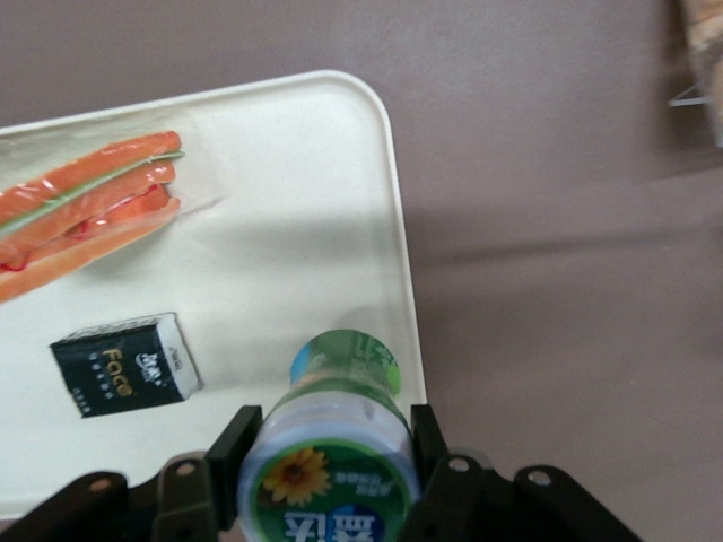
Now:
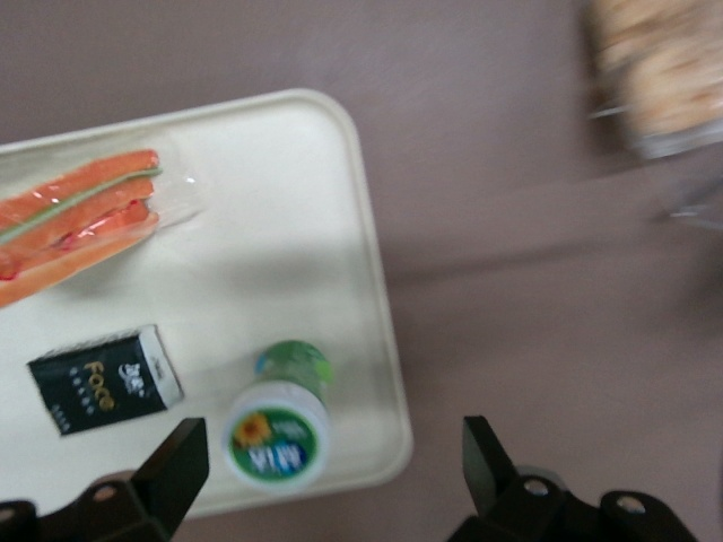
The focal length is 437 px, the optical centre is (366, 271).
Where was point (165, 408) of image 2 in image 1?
[182, 398]
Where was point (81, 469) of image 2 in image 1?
[104, 447]
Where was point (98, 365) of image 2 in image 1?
[117, 352]
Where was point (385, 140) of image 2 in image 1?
[423, 128]
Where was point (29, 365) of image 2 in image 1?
[52, 346]
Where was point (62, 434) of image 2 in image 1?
[82, 416]
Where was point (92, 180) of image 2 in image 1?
[107, 165]
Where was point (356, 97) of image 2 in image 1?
[393, 79]
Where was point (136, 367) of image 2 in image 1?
[153, 357]
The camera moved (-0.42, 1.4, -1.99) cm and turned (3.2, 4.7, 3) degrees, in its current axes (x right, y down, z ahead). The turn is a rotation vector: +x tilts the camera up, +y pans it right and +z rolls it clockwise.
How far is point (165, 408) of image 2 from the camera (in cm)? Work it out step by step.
Same point in image 1: (182, 398)
Lens distortion: small
Corrected for the turn = (182, 398) rotated by (-3.2, -4.7, -3) degrees = (142, 442)
Parallax in y = 442 - 408 = 34 px
Pixels from centre = 442 - 271 = 171 px
Depth = (focal length × move down - pixels from centre × move ahead) / parallax = (437 × 1.4 - 171 × (-1.99)) / 34 = (611.8 - (-340.29)) / 34 = 952.09 / 34 = 28.0 cm
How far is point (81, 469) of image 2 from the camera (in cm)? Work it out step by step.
Same point in image 1: (104, 447)
Lens distortion: small
Corrected for the turn = (104, 447) rotated by (-3.2, -4.7, -3) degrees = (56, 503)
Parallax in y = 503 - 469 = 34 px
Pixels from centre = 503 - 271 = 232 px
Depth = (focal length × move down - pixels from centre × move ahead) / parallax = (437 × 1.4 - 232 × (-1.99)) / 34 = (611.8 - (-461.68)) / 34 = 1073.48 / 34 = 31.6 cm
